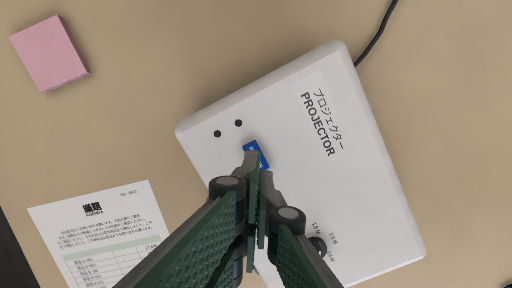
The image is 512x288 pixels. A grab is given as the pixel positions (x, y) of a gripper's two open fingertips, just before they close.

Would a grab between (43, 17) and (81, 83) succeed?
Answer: Yes

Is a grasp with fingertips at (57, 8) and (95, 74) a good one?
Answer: No

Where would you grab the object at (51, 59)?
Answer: [[37, 21], [73, 86]]

